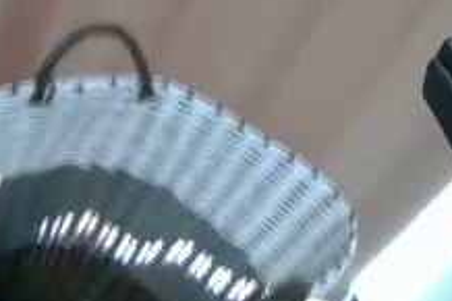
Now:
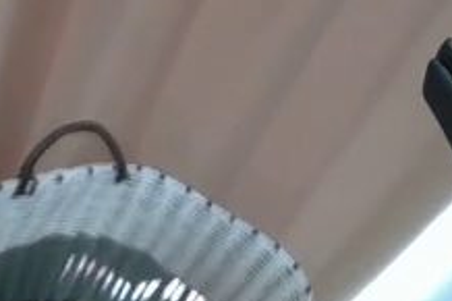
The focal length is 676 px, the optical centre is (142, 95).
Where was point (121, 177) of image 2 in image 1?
[145, 93]
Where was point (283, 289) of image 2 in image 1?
[319, 223]
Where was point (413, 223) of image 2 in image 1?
[441, 176]
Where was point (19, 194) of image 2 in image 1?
[35, 102]
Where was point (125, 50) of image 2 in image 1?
out of view
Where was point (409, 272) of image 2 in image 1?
[436, 231]
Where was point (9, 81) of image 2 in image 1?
[16, 5]
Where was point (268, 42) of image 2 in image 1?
out of view
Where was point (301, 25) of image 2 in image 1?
out of view
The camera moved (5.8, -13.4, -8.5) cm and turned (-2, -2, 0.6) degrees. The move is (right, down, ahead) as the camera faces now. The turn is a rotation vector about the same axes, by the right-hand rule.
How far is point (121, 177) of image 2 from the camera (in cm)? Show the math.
In image 1: (145, 93)
Lens distortion: small
Without the rotation = (145, 93) rotated by (2, 2, -0.6) degrees = (168, 69)
Parallax in y = 69 - 177 = -108 px
Pixels from centre = 69 - 95 = -26 px
Depth = (focal length * move down - pixels from centre * move ahead) / parallax = (676 * (-13.4) - (-26) * (-8.5)) / (-108) = (-9058.4 - 221) / (-108) = -9279.4 / (-108) = 85.9 cm
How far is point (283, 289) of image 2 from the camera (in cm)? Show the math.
In image 1: (319, 223)
Lens distortion: small
Without the rotation = (319, 223) rotated by (2, 2, -0.6) degrees = (345, 198)
Parallax in y = 198 - 289 = -91 px
Pixels from centre = 198 - 95 = 103 px
Depth = (focal length * move down - pixels from centre * move ahead) / parallax = (676 * (-13.4) - 103 * (-8.5)) / (-91) = (-9058.4 - (-875.5)) / (-91) = -8182.9 / (-91) = 89.9 cm
